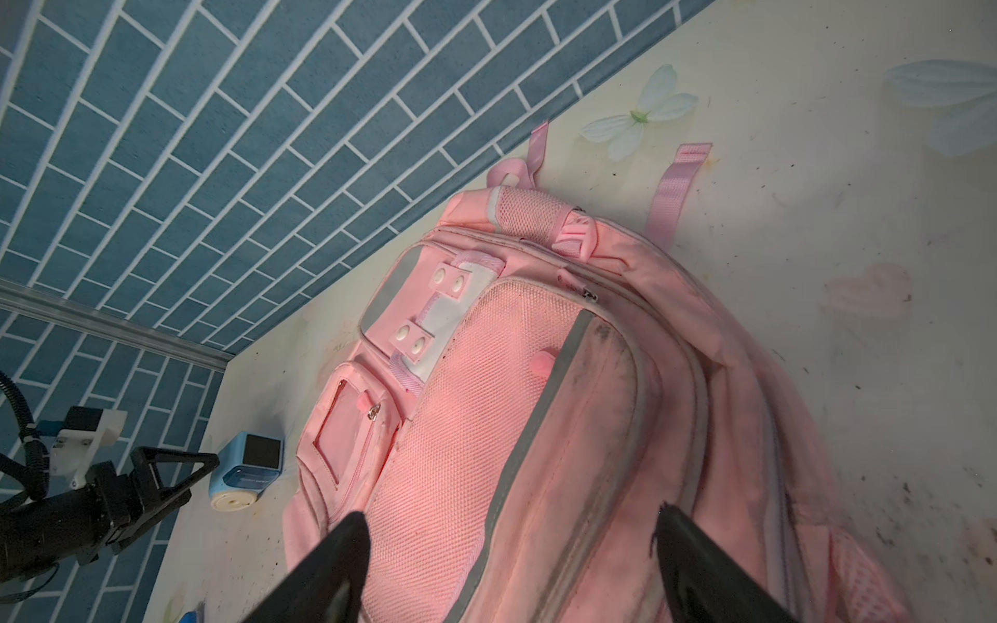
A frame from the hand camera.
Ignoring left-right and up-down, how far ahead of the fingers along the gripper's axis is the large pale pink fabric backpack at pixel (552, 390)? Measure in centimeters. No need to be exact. 9 centimeters
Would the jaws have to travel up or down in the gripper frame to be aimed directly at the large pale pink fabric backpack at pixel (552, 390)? Down
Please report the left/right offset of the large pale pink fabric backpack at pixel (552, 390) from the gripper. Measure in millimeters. Right by 25 millimeters
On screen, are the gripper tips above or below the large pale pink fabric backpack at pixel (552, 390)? Below
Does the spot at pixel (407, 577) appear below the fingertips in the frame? Yes
